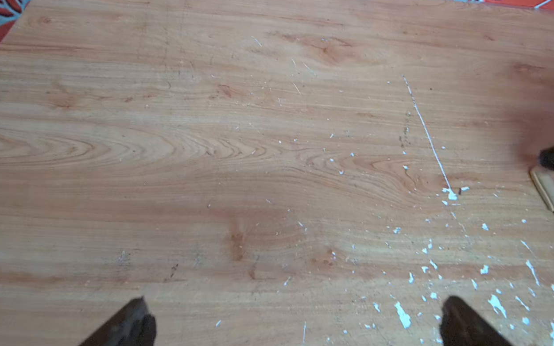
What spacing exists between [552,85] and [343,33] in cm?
32.8

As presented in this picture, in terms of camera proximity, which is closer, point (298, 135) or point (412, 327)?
point (412, 327)

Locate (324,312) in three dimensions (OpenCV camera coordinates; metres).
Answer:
(0.044, 0.116, 0.277)

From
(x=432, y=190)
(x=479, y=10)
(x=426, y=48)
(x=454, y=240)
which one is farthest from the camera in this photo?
(x=479, y=10)

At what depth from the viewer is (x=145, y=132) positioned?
0.342 meters

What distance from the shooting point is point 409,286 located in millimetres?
290

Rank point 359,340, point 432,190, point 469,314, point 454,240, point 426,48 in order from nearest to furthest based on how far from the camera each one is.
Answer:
point 469,314
point 359,340
point 454,240
point 432,190
point 426,48

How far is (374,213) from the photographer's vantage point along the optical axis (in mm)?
319

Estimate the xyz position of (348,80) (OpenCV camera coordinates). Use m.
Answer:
(0.100, -0.121, 0.399)

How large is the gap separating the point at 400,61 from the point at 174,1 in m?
0.352

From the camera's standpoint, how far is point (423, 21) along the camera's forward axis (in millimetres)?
468

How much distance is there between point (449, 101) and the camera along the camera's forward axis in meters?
0.396

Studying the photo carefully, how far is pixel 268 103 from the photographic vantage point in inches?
14.67

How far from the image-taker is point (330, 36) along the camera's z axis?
0.435 meters

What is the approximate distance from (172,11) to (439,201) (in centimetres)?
43.6

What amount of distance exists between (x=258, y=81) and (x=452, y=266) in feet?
0.975

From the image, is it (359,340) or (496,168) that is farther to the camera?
(496,168)

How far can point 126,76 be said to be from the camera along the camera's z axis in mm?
376

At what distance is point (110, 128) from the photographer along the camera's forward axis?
34.2 cm

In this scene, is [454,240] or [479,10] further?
[479,10]

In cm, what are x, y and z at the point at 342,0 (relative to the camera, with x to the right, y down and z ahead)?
(11.2, -27.4, 47.5)

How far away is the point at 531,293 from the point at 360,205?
0.183 meters

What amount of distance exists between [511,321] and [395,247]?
11.9 cm
